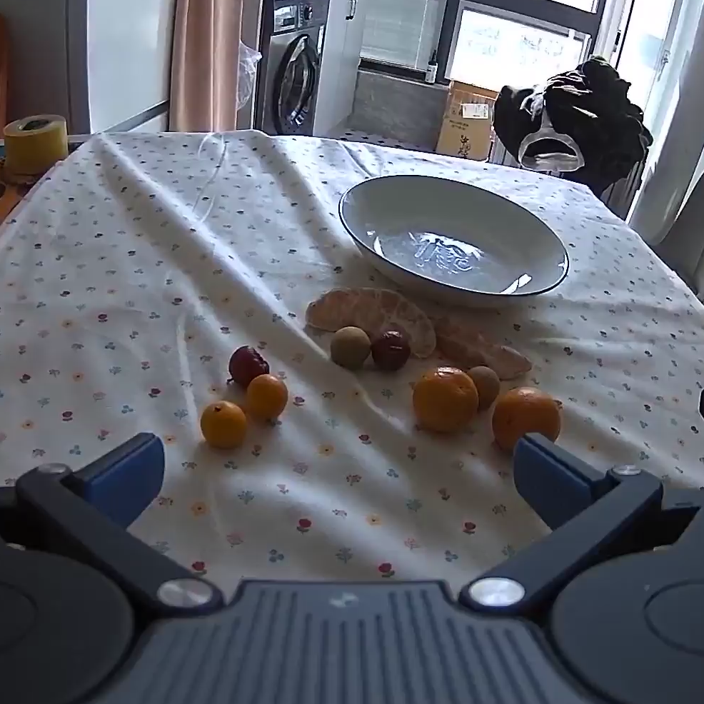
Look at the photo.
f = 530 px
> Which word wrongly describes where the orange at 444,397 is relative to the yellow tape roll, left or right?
left
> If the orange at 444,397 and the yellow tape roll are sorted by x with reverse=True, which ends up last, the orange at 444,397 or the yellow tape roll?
the yellow tape roll
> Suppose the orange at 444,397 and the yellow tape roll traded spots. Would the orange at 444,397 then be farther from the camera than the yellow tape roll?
yes
